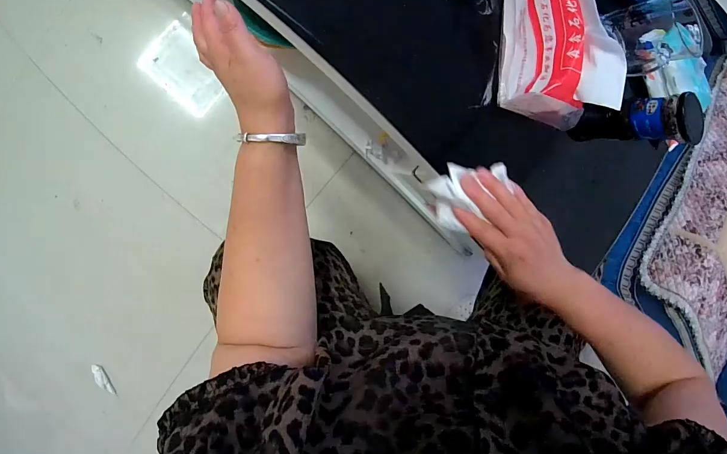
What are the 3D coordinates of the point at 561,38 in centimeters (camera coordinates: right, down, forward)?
(18.8, -18.3, 28.5)

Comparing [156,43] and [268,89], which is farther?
[156,43]

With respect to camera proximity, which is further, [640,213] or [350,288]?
[640,213]

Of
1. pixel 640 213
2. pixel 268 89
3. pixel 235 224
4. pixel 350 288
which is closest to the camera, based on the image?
pixel 268 89

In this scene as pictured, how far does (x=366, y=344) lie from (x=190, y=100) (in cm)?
61.0

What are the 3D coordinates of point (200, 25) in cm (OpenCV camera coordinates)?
(-14.9, -18.3, 27.6)

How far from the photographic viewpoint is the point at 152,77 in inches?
25.29

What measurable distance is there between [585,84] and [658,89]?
0.258 metres

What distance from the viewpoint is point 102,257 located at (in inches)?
25.96

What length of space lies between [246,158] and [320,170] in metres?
0.450

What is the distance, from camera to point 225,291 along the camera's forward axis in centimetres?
32.4

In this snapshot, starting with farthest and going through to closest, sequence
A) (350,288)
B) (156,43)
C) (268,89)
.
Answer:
(156,43) > (350,288) > (268,89)

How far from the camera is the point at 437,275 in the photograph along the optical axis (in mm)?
837

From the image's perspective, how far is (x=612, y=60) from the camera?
0.831 ft

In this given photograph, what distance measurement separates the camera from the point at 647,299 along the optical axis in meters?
0.634

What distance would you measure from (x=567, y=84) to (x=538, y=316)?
0.357m

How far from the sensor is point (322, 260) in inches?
17.86

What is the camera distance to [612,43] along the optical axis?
247 millimetres

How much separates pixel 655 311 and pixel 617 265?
186mm

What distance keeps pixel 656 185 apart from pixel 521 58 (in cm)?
81.4

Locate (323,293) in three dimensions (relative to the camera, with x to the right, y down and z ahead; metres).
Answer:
(-0.047, 0.078, 0.428)

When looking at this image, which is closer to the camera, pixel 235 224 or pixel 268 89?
pixel 268 89

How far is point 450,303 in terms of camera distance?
850 millimetres
